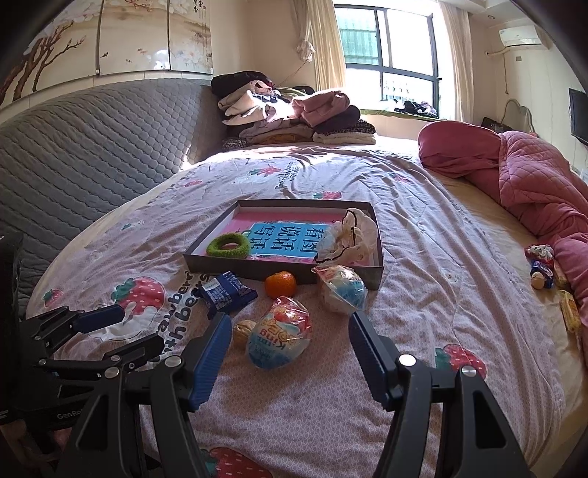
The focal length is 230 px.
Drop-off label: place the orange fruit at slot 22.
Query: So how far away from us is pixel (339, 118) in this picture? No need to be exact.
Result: 1116 mm.
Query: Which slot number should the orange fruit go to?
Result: The orange fruit should go to slot 22.
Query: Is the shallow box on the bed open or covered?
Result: Open at the top
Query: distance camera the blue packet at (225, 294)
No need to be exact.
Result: About 261 mm from the camera.
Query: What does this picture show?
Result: A robot's black gripper is over a bed with a patterned sheet, where an orange fruit, some wrapped items and a shallow box with a pink inside are laid out, with folded clothes piled behind.
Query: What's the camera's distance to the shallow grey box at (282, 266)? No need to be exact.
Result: About 298 mm.
